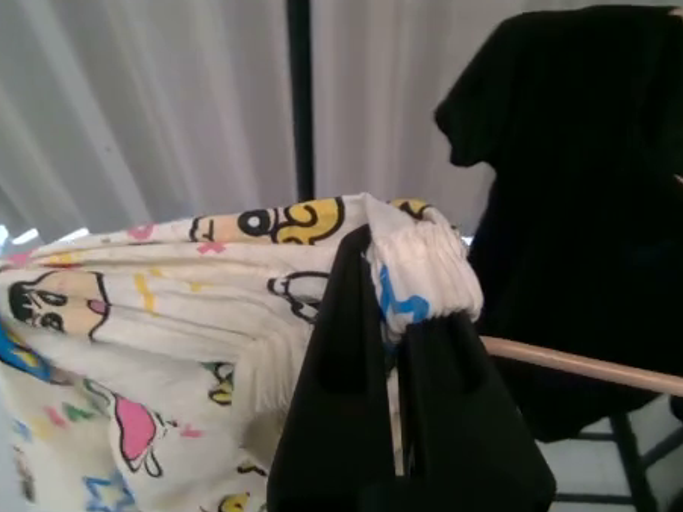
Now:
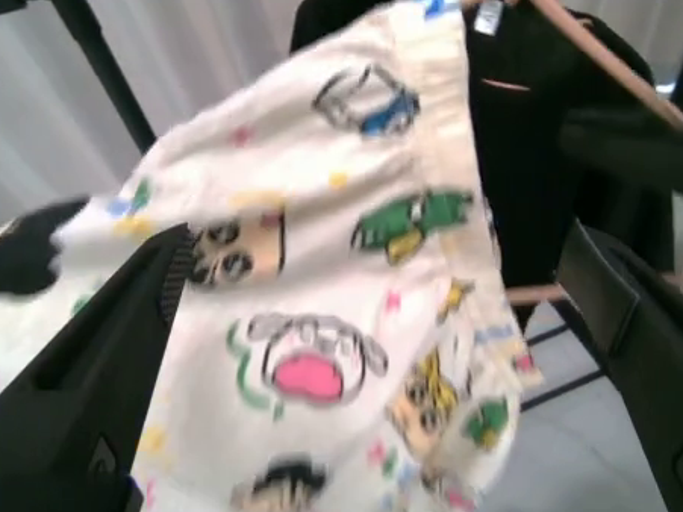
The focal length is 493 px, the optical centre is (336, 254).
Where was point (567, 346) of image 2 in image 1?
[605, 458]
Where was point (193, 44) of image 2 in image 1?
[362, 11]
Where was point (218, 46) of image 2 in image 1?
[386, 21]
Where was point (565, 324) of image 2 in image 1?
[611, 435]
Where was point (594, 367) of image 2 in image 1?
[624, 492]
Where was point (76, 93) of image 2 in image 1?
[235, 17]
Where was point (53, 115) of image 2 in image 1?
[206, 31]
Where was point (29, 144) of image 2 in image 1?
[174, 49]
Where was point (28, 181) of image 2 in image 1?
[158, 82]
